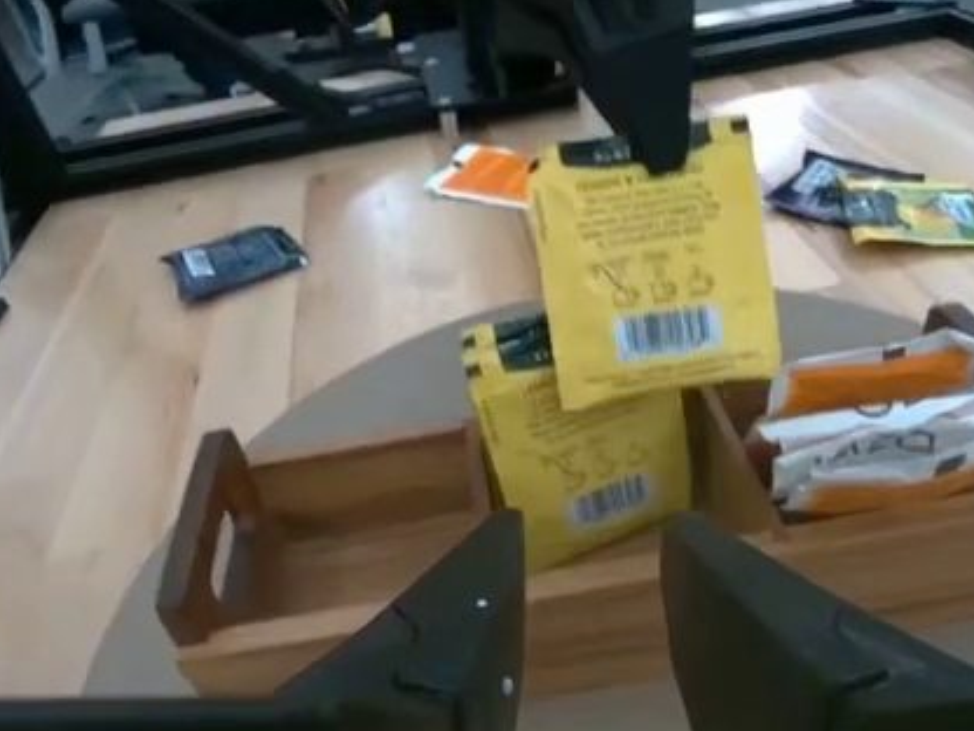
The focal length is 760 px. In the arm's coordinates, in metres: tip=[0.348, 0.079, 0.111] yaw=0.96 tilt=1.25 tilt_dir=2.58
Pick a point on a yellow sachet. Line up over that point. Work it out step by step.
Yellow sachet: pixel (642, 263)
Spot straight below the gripper: below the image
Gap right in the image ≈ 0.017 m
Gap up in the image ≈ 0.122 m
Image right, in the arm's axes = (cos(yaw), sin(yaw)) = (cos(0.96), sin(0.96)) = (0.574, 0.819)
Image up, in the arm's axes = (-sin(yaw), cos(yaw)) = (-0.819, 0.574)
Move = gap right * image right + gap up * image up = 0.017 * (0.574, 0.819) + 0.122 * (-0.819, 0.574) = (-0.090, 0.084) m
New position = tip + move = (0.348, 0.079) + (-0.090, 0.084) = (0.258, 0.163) m
Length of the move = sqrt((-0.090)^2 + 0.084^2) = 0.123 m
Lined up before moving (within 0.02 m)? 0.123 >= 0.02, so no
